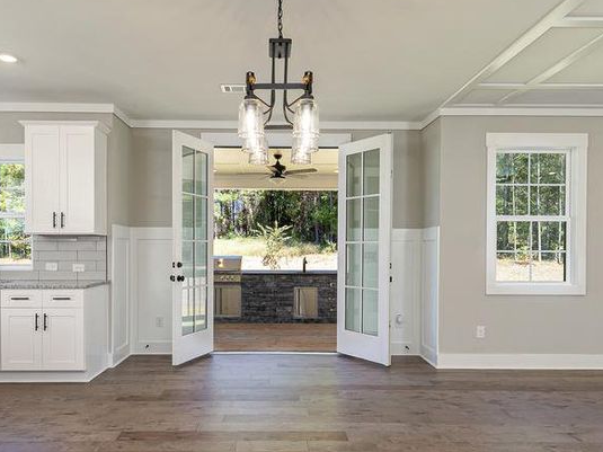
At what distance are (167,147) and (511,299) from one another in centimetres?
390

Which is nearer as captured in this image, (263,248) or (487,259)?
(487,259)

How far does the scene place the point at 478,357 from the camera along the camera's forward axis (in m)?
5.04

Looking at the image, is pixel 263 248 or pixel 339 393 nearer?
pixel 339 393

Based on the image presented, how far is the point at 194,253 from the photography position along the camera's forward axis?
5236 mm

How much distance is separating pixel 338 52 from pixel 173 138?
205 cm

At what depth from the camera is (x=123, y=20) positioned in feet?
10.2

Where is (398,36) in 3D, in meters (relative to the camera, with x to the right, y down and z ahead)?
(0.62, -1.22, 3.41)

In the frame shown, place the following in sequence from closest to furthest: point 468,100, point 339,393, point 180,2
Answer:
1. point 180,2
2. point 339,393
3. point 468,100

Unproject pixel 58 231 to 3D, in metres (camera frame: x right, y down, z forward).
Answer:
(-2.23, 0.05, 4.54)

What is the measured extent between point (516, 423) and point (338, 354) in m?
2.27

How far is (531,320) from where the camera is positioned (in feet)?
16.7

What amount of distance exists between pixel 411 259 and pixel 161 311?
2.80 m

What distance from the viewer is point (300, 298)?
8.01 meters

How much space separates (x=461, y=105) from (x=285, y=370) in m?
3.04

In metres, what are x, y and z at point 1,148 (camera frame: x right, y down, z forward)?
(-2.90, -0.75, 4.81)

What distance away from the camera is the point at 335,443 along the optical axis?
3.05 metres

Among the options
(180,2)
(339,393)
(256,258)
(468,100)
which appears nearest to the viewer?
(180,2)

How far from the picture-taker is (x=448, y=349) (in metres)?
5.04

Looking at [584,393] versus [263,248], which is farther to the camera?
[263,248]

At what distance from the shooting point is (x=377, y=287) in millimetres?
5208

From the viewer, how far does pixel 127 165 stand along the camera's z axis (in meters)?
5.37

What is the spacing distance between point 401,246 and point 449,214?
728 mm
